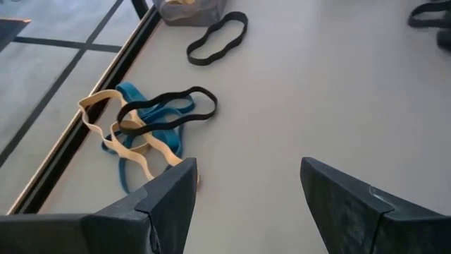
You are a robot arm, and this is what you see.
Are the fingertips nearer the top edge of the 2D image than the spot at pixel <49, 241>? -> yes
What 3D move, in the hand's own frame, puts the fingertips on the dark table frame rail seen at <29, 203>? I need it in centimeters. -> 27.9 left; 14.3 down; 15.5 forward
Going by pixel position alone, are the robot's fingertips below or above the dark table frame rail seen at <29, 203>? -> above
